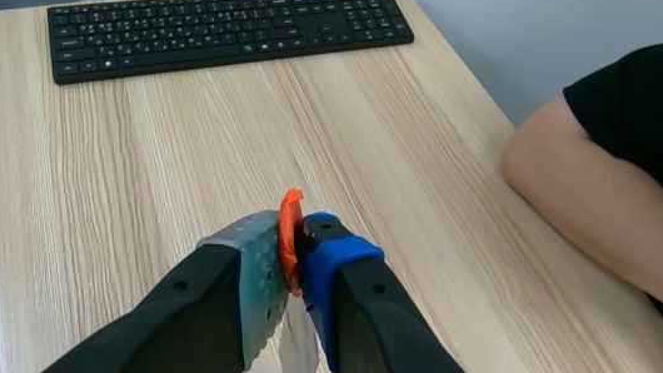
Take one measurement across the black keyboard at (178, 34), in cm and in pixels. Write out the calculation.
True span ≈ 41.0 cm
Opposite edges: (50, 46), (401, 14)
Span in the image = √((401 - 50)² + (46 - 14)²) = 352 px
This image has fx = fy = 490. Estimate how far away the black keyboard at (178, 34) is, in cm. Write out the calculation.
Distance from the camera = focal length × true span / span in the image = 490 × 41.0 / 352 = 57.1 cm
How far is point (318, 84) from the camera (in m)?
0.553
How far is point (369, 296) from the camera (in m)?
0.088
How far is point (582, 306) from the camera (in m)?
0.432
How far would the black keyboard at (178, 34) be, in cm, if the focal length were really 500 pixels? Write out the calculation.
Distance from the camera = focal length × true span / span in the image = 500 × 41.0 / 352 = 58.2 cm
